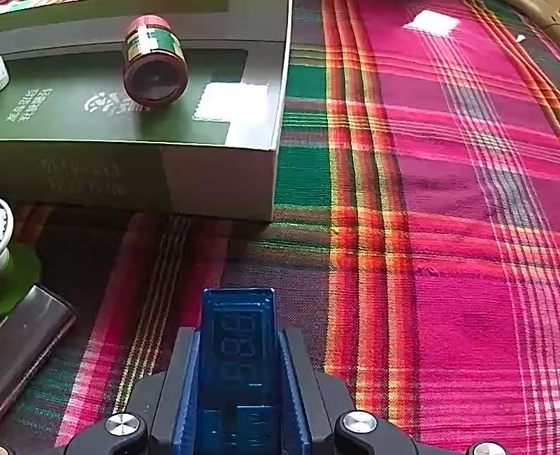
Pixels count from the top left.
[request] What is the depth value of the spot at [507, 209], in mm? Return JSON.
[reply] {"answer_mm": 173}
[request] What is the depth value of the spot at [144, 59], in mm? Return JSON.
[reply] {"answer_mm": 184}
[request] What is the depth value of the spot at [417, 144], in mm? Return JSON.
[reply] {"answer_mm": 198}
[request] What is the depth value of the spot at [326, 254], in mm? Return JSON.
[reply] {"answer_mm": 154}
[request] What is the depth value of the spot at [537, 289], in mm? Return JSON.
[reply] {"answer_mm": 147}
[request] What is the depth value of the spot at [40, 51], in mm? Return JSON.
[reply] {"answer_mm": 252}
